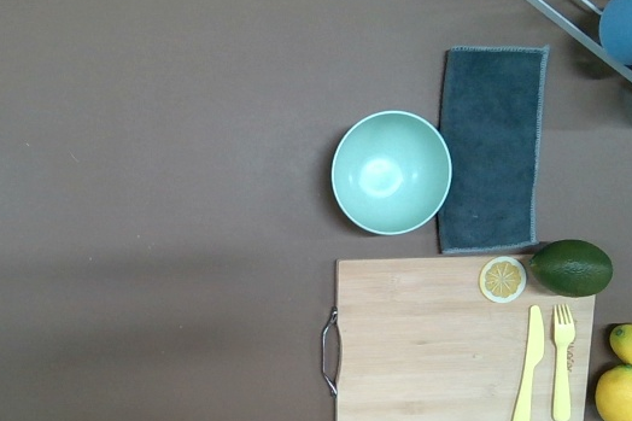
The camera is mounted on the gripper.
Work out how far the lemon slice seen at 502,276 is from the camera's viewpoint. Depth: 57.0 cm.
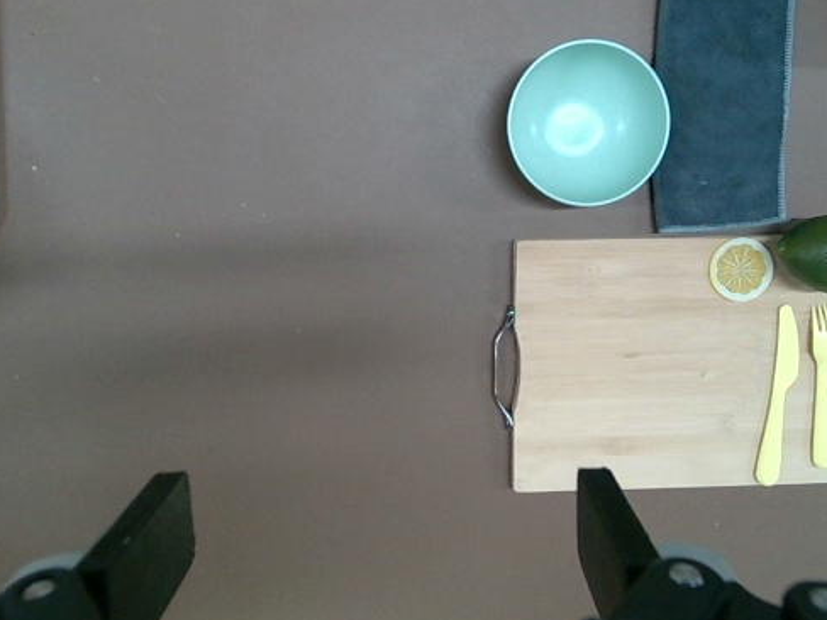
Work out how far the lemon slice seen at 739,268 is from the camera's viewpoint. Depth: 58.6 cm.
